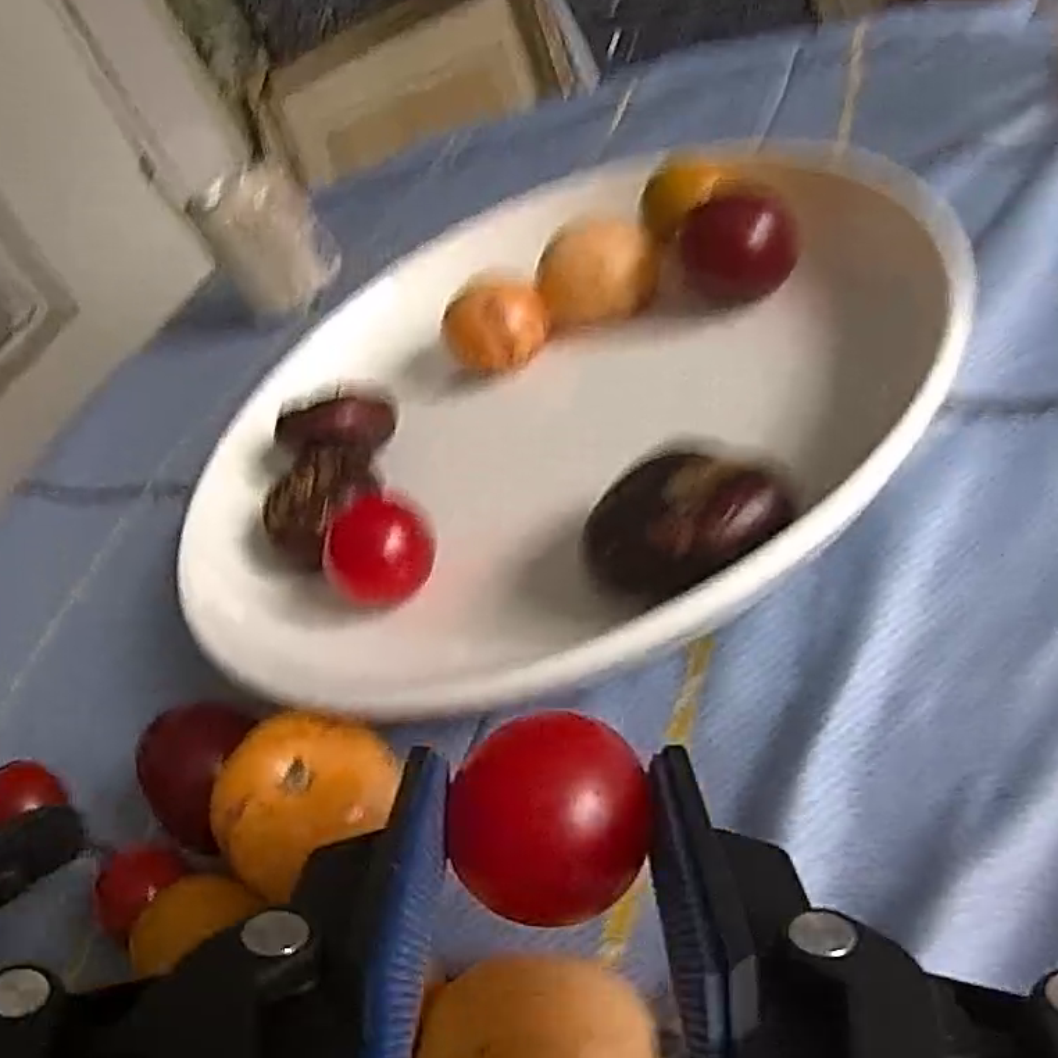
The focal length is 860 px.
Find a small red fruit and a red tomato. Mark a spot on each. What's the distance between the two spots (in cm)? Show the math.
Small red fruit: at (375, 542), depth: about 22.1 cm
Red tomato: at (553, 799), depth: about 10.5 cm
Offset across the image: about 5.7 cm
Depth offset = 22.1 - 10.5 = 11.6 cm
Straight-line distance = sqrt(offset across the image^2 + depth offset^2) = sqrt(5.7^2 + 11.6^2) = 12.9 cm
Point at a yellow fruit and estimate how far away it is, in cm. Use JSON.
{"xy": [190, 911], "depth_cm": 15.8}
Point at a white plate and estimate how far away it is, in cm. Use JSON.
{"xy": [822, 378], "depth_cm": 22.6}
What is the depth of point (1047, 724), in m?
0.142
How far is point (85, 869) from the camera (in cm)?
23.1
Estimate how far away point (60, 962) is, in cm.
20.8
